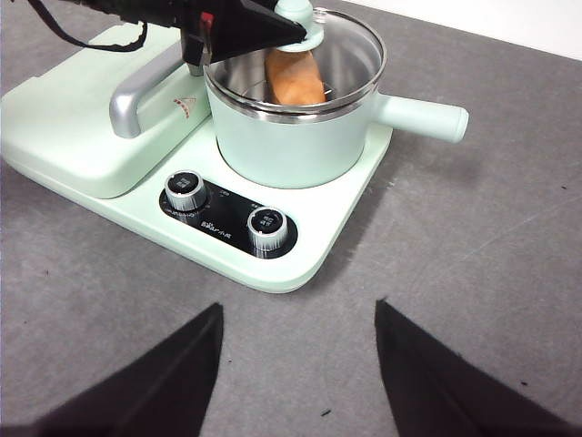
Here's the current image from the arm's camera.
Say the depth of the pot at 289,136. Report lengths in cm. 33.3
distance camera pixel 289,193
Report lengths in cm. 38.3
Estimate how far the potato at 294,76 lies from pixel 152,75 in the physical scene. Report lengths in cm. 12.9
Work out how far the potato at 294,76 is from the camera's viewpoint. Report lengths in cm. 35.6
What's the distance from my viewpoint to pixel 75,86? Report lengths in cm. 42.0
